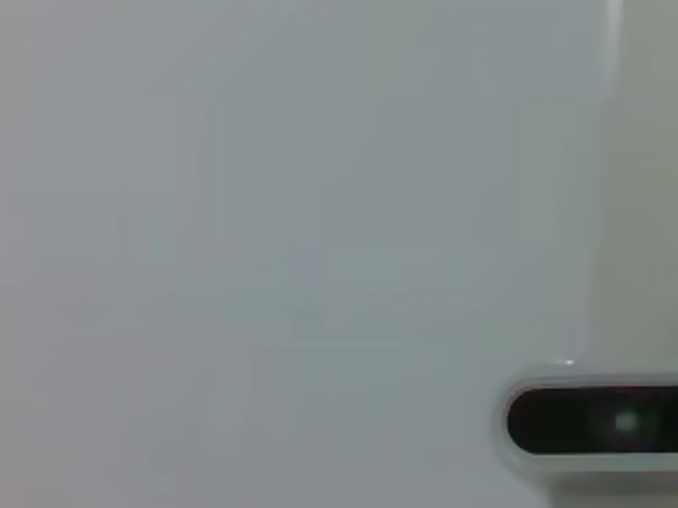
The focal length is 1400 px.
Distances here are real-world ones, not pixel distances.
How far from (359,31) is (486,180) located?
0.377ft

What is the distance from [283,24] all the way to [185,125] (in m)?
0.082

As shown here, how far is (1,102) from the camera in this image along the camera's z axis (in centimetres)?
83.6

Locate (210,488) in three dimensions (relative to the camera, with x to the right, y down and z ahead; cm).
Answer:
(-7.1, 13.1, 79.5)

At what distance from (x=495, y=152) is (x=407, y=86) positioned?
6.4 centimetres

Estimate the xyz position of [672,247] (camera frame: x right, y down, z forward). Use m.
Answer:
(0.449, -0.009, 1.860)

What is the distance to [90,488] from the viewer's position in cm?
80.5

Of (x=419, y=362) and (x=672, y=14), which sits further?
(x=672, y=14)

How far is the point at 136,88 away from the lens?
82.6 centimetres

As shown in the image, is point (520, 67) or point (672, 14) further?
point (672, 14)

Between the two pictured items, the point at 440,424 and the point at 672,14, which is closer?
the point at 440,424

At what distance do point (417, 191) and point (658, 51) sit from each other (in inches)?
46.78

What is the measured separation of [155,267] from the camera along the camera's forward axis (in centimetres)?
81.3

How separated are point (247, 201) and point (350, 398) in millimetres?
128

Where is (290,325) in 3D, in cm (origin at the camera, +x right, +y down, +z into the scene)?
(-2.7, 4.0, 79.8)

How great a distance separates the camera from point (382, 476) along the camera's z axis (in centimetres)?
78.2

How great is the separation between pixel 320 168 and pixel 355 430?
0.151 metres

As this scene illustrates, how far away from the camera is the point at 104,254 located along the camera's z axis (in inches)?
32.20

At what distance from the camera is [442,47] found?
0.803 m

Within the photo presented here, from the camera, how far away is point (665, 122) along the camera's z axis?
6.170 ft

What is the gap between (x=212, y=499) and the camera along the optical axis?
2.605 feet
